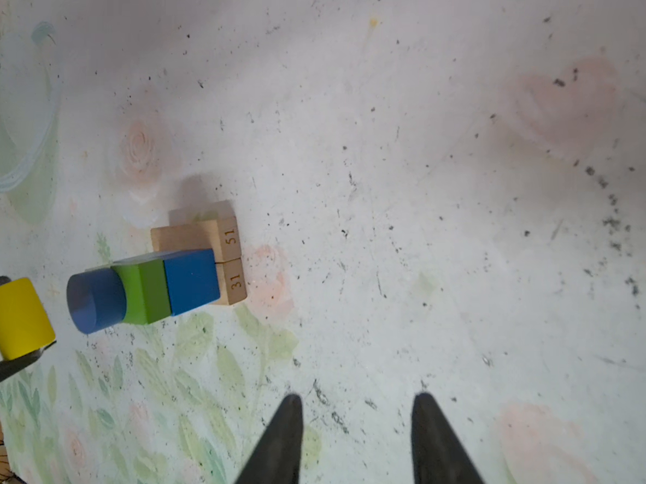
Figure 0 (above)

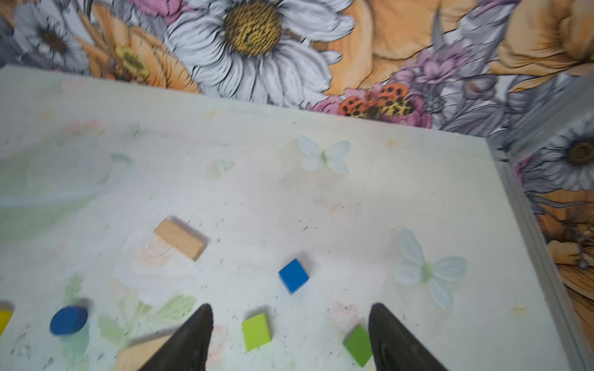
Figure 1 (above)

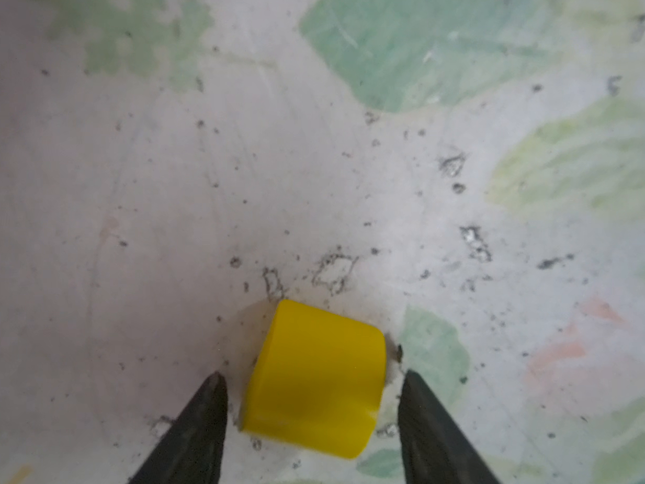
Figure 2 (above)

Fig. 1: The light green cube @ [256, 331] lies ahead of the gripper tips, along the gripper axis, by 95 mm.
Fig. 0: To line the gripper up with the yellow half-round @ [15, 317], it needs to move 146 mm to the left.
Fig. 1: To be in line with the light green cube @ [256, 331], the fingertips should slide 40 mm to the left.
